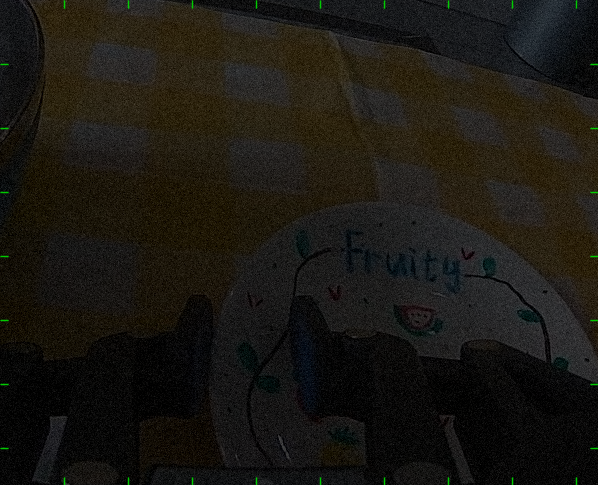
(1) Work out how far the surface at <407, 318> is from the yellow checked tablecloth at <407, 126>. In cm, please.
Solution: ~11.5 centimeters.
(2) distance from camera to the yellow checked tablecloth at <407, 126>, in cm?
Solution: ~26.4 centimeters.
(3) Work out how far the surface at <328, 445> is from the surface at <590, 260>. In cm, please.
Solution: ~17.1 centimeters.
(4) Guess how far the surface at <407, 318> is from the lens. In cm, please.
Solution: ~18.4 centimeters.
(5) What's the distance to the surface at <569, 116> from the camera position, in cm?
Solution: ~33.4 centimeters.
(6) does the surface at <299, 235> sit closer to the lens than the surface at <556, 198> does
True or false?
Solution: True.
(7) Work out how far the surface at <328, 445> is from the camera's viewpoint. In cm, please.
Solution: ~14.9 centimeters.
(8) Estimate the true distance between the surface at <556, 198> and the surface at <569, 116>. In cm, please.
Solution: ~9.7 centimeters.
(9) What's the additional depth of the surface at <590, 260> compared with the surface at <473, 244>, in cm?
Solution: ~4.7 centimeters.
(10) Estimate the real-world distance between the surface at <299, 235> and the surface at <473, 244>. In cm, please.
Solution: ~6.7 centimeters.
